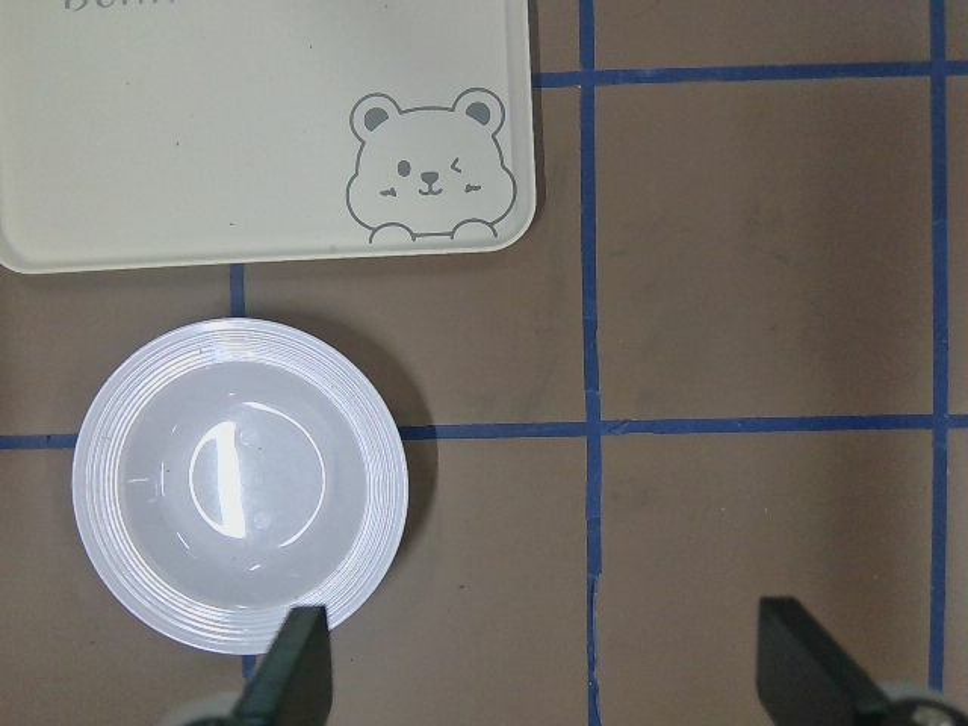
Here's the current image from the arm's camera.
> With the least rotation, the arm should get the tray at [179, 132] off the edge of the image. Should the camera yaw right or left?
right
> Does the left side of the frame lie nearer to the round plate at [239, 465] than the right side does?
yes
